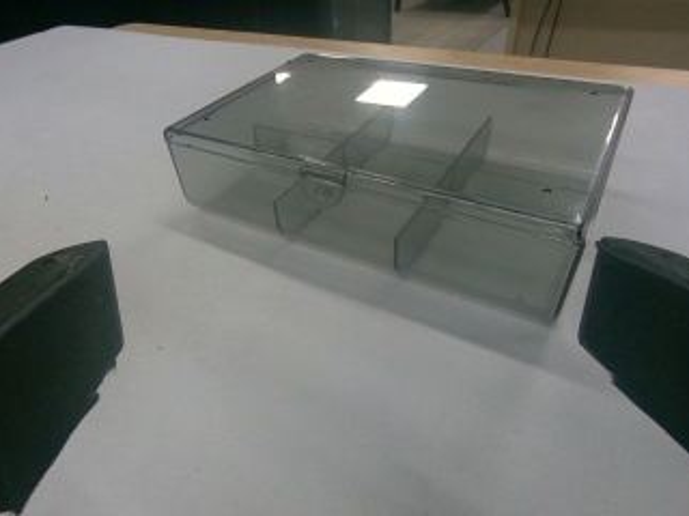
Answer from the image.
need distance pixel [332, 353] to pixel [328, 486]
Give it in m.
0.049 m
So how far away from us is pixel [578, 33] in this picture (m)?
1.354 m
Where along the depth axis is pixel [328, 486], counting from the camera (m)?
0.134 m
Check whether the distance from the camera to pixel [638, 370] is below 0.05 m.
nope
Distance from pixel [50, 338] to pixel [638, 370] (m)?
0.090 m
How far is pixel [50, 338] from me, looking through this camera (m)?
0.065 m
